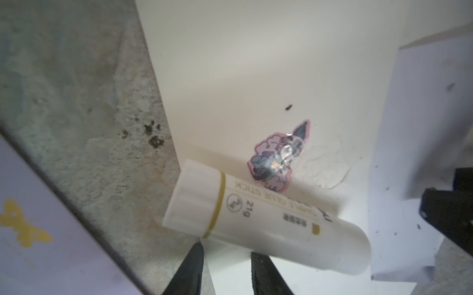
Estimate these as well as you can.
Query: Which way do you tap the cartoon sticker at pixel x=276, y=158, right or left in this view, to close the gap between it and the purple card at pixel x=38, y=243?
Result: Left.
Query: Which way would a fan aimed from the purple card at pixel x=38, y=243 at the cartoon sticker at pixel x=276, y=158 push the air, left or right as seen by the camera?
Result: Right.
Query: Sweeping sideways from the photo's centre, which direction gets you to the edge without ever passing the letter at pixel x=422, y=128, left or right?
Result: Left.
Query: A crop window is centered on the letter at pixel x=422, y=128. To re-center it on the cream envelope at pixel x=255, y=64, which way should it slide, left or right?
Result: Left.
